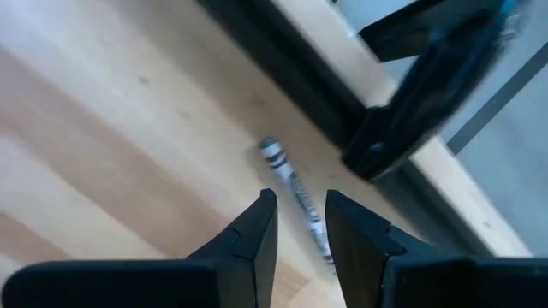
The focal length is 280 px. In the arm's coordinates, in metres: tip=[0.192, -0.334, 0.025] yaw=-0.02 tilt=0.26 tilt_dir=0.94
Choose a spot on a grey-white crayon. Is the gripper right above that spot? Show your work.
Grey-white crayon: at (272, 152)
Where the gripper would land: (291, 182)
Gap right in the picture ≈ -0.009 m
Gap up in the picture ≈ 0.015 m
Picture right, in the arm's axes = (cos(yaw), sin(yaw)) = (cos(-0.02), sin(-0.02)) = (1.000, -0.020)
Picture up, in the arm's axes = (-sin(yaw), cos(yaw)) = (0.020, 1.000)
Move = gap right × picture right + gap up × picture up = -0.009 × (1.000, -0.020) + 0.015 × (0.020, 1.000) = (-0.009, 0.015) m
Goal = tip + move = (0.192, -0.334) + (-0.009, 0.015) = (0.183, -0.319) m
Length of the move = √((-0.009)² + 0.015²) = 0.017 m
Lined up (within 0.02 m)? 0.017 < 0.02, so yes
